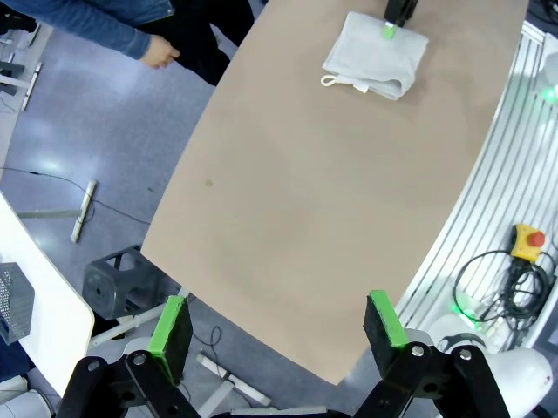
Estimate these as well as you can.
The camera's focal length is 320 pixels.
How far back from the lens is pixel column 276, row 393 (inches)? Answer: 63.3
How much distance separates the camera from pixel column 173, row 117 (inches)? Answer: 68.9
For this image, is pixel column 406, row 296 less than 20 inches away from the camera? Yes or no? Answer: no
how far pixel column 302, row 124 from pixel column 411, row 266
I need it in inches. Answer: 14.8
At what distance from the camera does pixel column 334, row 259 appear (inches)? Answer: 25.5
